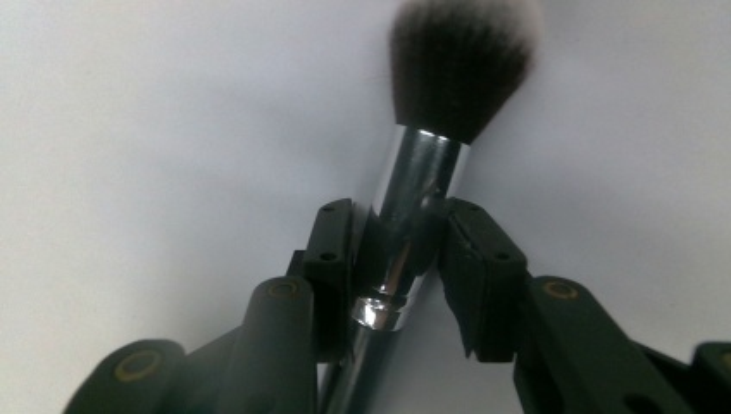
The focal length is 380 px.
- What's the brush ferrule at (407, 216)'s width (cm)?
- About 1.6 cm
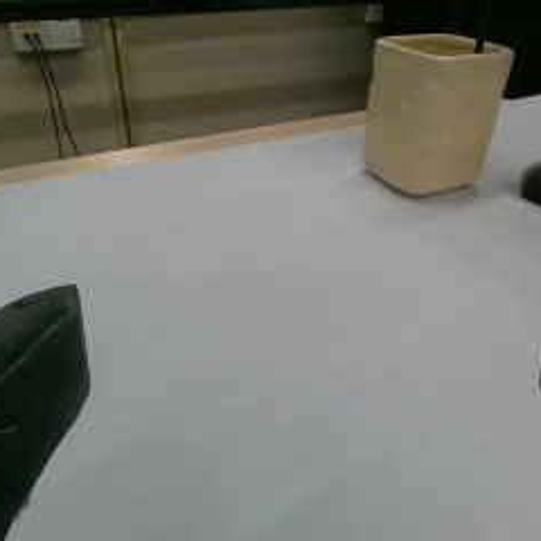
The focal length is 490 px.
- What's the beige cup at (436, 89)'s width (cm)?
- About 9.7 cm
